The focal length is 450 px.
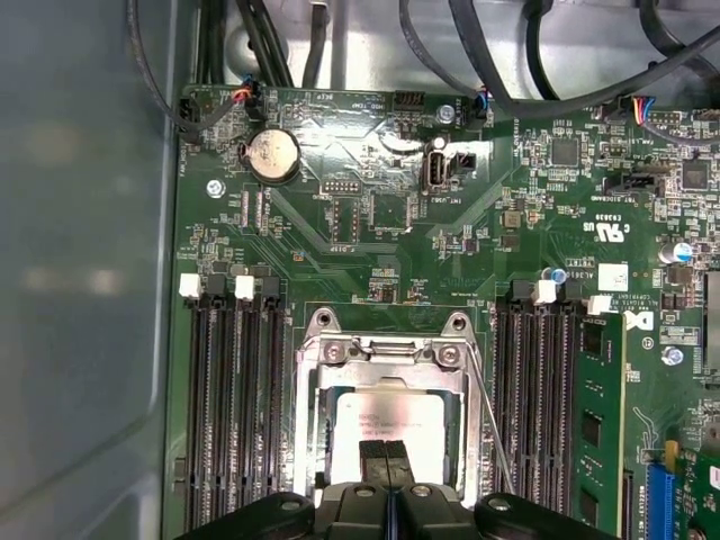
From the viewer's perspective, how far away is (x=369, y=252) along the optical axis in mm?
185

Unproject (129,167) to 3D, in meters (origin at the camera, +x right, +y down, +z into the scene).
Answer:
(-0.077, -0.036, 0.150)

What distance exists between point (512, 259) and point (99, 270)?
153mm

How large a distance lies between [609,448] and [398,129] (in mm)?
146

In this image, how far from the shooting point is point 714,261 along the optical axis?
0.190m

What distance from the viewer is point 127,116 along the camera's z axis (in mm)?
147

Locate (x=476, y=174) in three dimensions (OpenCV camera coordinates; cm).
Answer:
(5.0, -4.2, 18.8)

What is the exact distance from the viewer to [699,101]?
0.203 meters

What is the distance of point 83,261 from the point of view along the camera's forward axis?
125 millimetres

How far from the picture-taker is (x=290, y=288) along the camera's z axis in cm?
18.4

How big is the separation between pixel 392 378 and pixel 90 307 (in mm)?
108

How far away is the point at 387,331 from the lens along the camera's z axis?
18.4 centimetres

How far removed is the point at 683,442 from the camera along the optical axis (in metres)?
0.187

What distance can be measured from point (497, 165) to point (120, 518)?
196 mm

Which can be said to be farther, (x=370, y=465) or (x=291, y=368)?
(x=291, y=368)

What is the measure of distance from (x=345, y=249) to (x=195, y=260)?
0.203ft

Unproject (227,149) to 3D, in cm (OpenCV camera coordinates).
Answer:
(-5.4, -5.2, 18.4)

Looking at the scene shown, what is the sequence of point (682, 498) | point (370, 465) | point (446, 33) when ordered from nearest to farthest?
point (370, 465) < point (682, 498) < point (446, 33)

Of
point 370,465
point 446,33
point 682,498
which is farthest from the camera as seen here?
point 446,33

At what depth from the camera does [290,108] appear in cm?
18.6

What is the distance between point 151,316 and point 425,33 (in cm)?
17.0

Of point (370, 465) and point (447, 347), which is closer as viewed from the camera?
point (370, 465)
